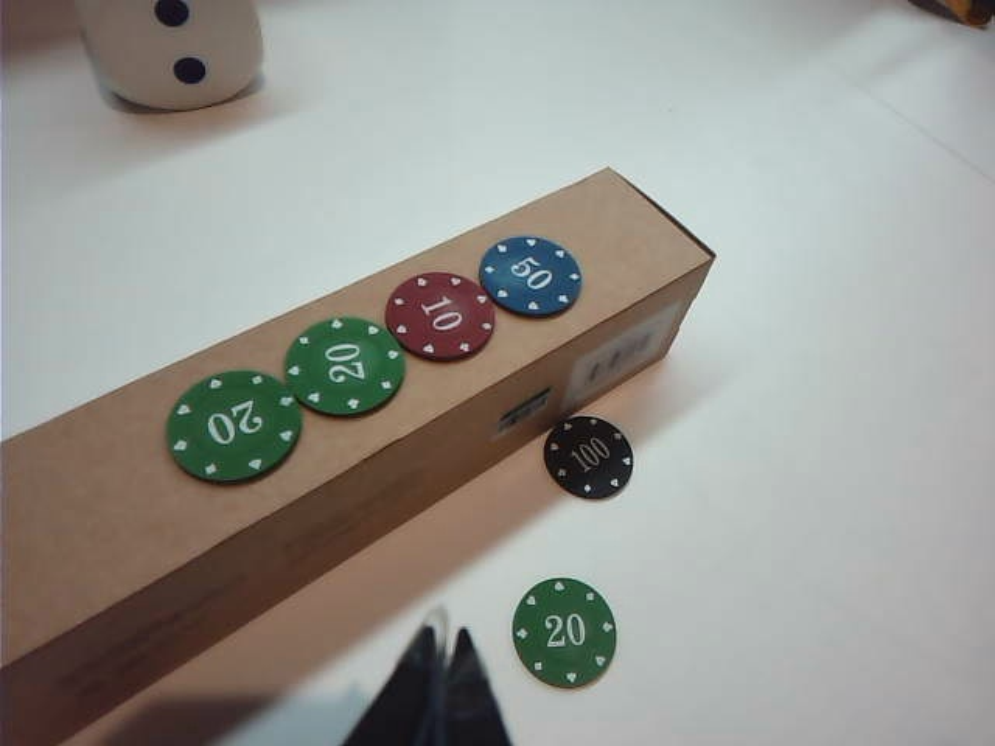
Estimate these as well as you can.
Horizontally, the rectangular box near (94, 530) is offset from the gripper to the left.
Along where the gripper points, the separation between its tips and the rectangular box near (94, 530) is 3.3 inches.
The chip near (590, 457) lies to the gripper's right.
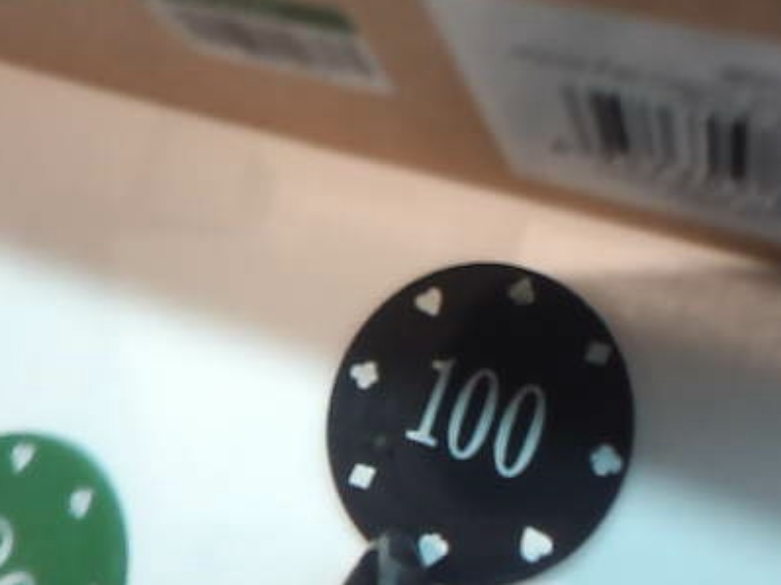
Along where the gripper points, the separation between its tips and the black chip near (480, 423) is 0.7 inches.
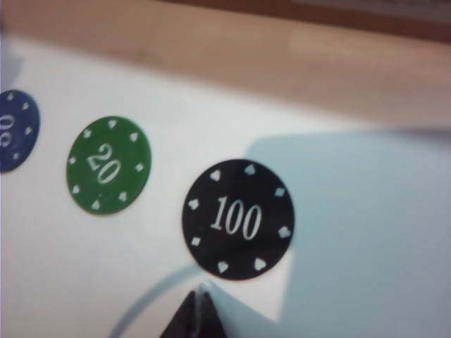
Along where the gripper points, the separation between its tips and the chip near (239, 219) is 0.8 inches.
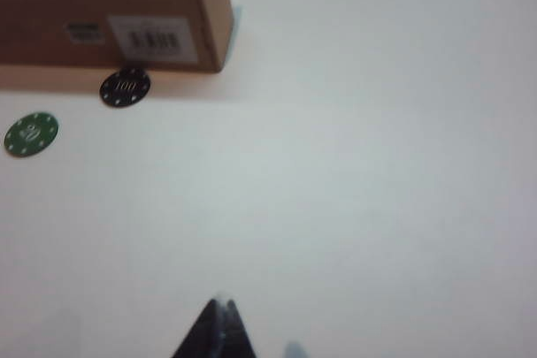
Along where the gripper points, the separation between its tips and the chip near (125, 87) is 8.9 inches.
